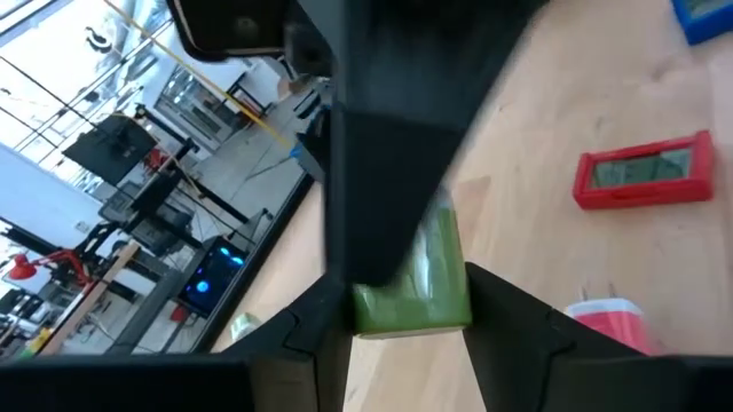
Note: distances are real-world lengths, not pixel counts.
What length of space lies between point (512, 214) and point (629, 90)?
12.1cm

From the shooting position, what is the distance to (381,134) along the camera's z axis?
6.8cm

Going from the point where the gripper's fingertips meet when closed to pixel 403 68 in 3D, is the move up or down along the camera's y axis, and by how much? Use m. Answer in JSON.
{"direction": "up", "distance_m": 0.043}

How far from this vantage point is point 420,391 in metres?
0.22

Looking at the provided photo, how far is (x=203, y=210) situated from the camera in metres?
3.38

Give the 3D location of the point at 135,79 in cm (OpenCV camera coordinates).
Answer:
(-254.5, -142.3, 399.7)

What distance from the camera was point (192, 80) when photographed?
438.1 centimetres

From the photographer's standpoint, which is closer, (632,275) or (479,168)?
(632,275)

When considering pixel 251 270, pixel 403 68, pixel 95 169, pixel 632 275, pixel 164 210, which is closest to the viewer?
pixel 403 68

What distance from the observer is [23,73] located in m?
3.41

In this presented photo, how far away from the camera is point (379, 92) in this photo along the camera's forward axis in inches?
2.57

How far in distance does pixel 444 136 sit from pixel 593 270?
0.17 m

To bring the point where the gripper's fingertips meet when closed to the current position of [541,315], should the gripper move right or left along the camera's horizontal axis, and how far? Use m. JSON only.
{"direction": "right", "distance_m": 0.023}

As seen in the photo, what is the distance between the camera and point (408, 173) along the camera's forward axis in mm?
71

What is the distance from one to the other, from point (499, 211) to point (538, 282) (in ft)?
0.24

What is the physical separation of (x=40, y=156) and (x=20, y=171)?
393 millimetres

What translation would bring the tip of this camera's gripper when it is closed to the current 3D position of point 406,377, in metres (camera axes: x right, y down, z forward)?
(0.013, 0.088, 0.128)

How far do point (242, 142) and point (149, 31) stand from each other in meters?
1.53

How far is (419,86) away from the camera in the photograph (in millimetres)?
64

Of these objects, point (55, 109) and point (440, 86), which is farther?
point (55, 109)

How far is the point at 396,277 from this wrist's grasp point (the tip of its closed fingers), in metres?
0.04

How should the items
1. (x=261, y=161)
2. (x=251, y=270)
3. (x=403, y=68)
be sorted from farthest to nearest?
(x=261, y=161) → (x=251, y=270) → (x=403, y=68)

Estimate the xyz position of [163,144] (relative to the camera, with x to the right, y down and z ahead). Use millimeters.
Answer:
(-1754, -556, 3133)

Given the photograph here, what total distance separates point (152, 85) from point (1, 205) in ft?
6.10

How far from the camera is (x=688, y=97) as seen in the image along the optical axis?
0.22 m

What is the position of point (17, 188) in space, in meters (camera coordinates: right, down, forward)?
(-2.888, -0.180, 3.014)

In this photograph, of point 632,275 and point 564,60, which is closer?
point 632,275
